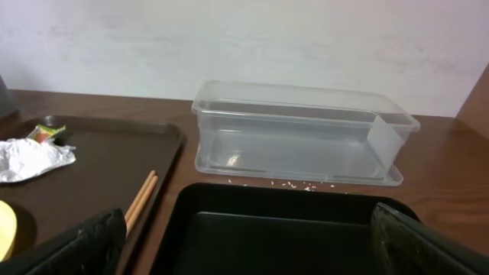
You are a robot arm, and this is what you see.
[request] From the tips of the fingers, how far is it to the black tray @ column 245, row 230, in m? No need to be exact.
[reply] 0.21 metres.
